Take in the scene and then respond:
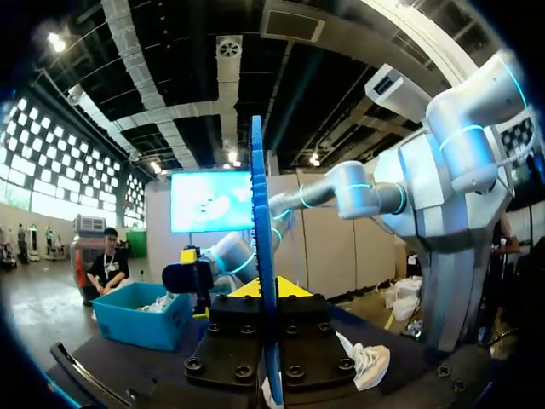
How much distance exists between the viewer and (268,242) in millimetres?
85

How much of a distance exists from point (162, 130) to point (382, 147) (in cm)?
771.6

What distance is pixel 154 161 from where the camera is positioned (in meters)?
5.873

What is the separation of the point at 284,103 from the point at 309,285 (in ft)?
14.778

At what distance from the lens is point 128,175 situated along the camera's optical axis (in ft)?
17.425

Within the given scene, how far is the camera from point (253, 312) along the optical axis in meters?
0.073

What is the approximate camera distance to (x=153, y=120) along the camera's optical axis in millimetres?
3878

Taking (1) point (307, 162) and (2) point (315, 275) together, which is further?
(1) point (307, 162)

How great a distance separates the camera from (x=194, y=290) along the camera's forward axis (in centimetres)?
32.0

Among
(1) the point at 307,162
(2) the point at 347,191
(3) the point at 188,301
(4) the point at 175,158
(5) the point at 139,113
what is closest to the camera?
(2) the point at 347,191

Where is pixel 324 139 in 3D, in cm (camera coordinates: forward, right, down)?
(582.1, 187.0, -244.2)

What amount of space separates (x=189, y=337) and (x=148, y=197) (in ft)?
7.542

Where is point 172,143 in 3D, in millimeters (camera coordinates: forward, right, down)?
(5034, -3246, -2150)

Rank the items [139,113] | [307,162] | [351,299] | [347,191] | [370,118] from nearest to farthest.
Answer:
1. [347,191]
2. [351,299]
3. [139,113]
4. [370,118]
5. [307,162]

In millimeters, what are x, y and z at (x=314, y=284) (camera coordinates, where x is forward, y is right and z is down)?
(2284, 604, 1040)

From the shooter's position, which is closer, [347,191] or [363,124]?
[347,191]

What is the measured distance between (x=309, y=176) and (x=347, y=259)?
1.329 meters

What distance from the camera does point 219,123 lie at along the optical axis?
192.75 inches

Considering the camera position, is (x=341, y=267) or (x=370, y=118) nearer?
(x=341, y=267)

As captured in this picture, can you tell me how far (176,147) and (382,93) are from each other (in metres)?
6.241

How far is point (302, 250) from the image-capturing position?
2322mm

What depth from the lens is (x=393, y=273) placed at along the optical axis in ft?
8.037

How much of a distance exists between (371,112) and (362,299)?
4993 millimetres
